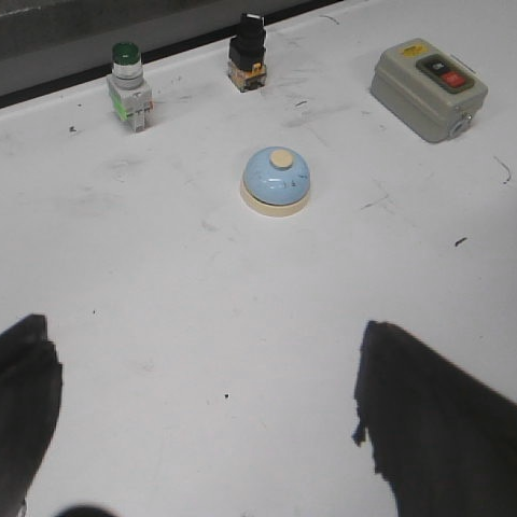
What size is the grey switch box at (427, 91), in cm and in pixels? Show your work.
Real size ~ 10.6 cm
Edges: (379, 60), (471, 120)
Apparent size = sqrt((471 - 379)**2 + (120 - 60)**2) = 110 px
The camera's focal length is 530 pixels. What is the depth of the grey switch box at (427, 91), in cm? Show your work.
Distance = focal length * real size / apparent size = 530 * 10.6 / 110 = 51.1 cm
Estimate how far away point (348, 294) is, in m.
0.421
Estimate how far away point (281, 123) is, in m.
0.535
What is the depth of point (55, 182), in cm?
47.5
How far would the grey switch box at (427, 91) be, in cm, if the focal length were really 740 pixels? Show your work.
Distance = focal length * real size / apparent size = 740 * 10.6 / 110 = 71.3 cm
